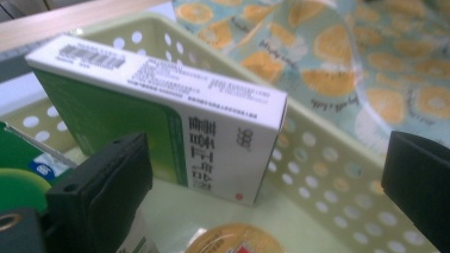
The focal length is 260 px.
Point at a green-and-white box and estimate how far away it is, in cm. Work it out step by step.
Pixel: (167, 126)
Endpoints: (37, 78), (271, 150)
Span in pixels = √((271 − 37)² + (150 − 78)²) = 245 px
Actual span ≈ 13.8 cm
Distance = focal length × actual span ÷ span in pixels = 260 × 13.8 ÷ 245 = 14.6 cm
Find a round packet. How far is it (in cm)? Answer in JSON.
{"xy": [238, 251], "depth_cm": 15.1}
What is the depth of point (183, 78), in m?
0.139
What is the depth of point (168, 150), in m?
0.162
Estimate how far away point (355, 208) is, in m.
0.157
